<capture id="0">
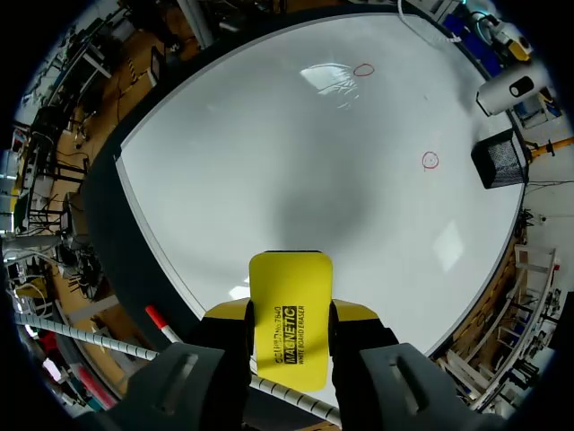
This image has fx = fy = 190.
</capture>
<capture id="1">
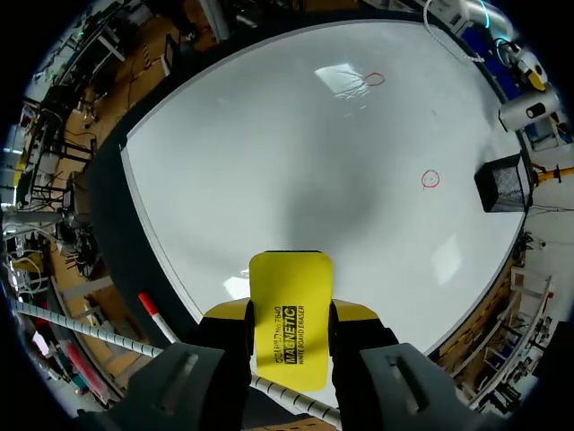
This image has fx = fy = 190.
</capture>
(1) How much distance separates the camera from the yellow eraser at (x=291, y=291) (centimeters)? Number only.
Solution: 10
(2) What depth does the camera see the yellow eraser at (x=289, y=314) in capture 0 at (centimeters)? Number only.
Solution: 9
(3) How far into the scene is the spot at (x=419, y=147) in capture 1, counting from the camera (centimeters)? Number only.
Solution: 20
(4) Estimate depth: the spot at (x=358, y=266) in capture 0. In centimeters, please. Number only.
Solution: 19
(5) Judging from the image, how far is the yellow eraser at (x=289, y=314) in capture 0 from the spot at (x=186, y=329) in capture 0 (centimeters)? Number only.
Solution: 20
